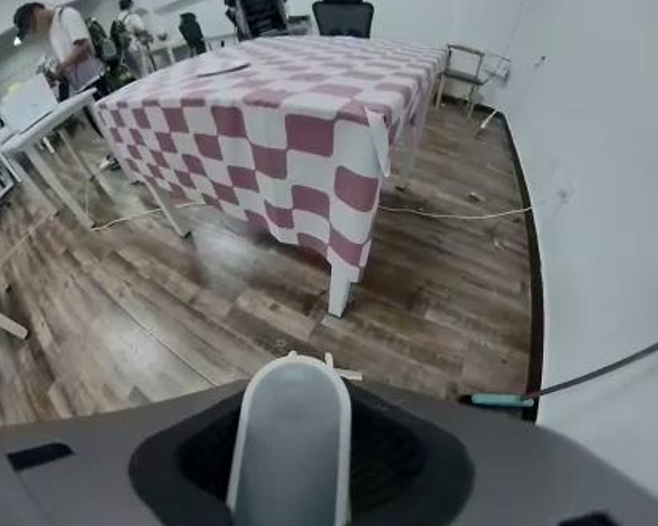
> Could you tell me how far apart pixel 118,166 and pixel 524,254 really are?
~3.125 m.
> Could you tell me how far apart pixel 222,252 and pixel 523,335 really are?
~1.414 m.
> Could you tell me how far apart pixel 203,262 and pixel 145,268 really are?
~0.335 m.
